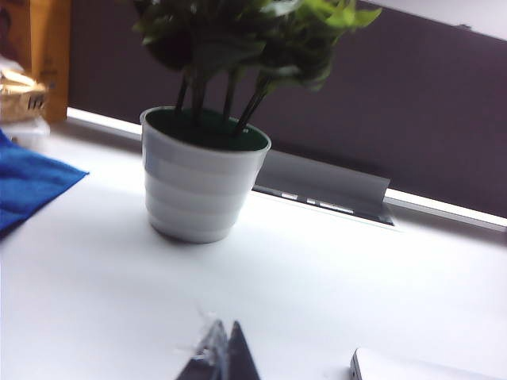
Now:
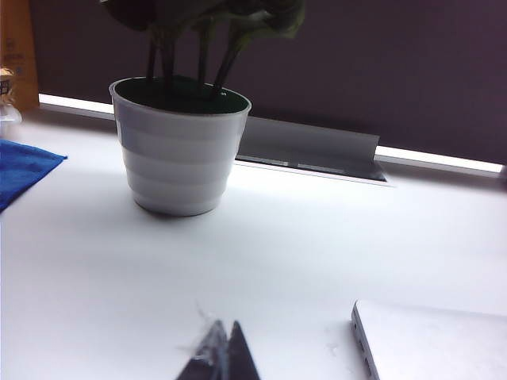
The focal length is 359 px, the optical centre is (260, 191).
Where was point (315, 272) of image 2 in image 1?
[317, 313]
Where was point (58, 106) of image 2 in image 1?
[84, 121]
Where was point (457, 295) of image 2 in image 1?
[455, 350]
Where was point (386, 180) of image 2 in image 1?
[393, 224]
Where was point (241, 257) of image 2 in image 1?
[247, 290]
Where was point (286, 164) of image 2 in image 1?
[296, 198]
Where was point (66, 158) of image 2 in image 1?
[88, 173]
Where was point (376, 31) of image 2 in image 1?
[395, 80]
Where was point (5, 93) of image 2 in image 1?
[38, 107]
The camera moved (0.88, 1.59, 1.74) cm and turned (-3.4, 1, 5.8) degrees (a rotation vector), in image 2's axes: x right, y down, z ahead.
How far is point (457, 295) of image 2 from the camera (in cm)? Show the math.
Match in image 1: (455, 350)
Lens distortion: small
Without the rotation = (455, 350) rotated by (3.4, -1, -5.8) degrees = (456, 304)
Disparity in y = 304 - 295 = 9 px, too small to triangulate
Depth by eye ≈ 39.0 cm
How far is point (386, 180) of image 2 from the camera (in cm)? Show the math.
Match in image 1: (393, 224)
Lens distortion: small
Without the rotation = (393, 224) rotated by (3.4, -1, -5.8) degrees = (387, 189)
Disparity in y = 189 - 180 = 9 px, too small to triangulate
Depth by eye ≈ 65.1 cm
